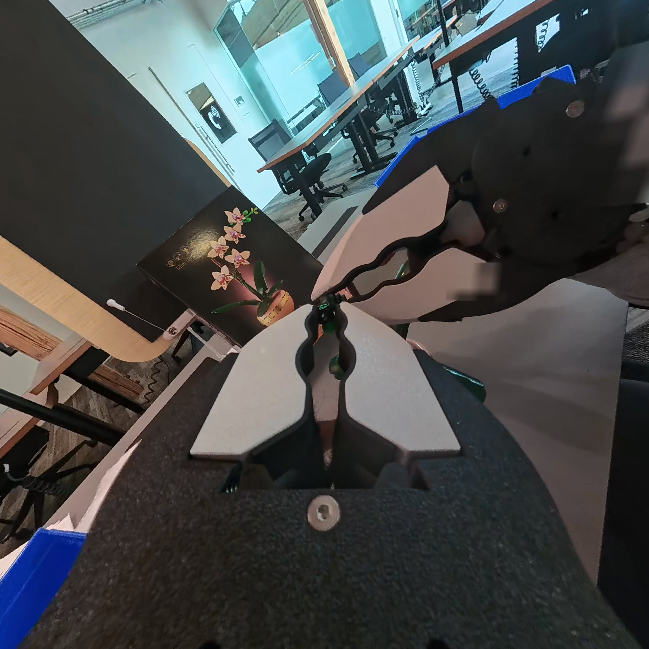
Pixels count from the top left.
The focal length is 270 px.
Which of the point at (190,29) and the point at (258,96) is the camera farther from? The point at (258,96).
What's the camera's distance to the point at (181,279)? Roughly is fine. 0.4 metres.
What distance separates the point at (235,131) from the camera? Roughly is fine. 4.8 metres.
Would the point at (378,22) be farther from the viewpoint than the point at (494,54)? Yes.
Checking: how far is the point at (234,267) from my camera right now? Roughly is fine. 0.4 metres.
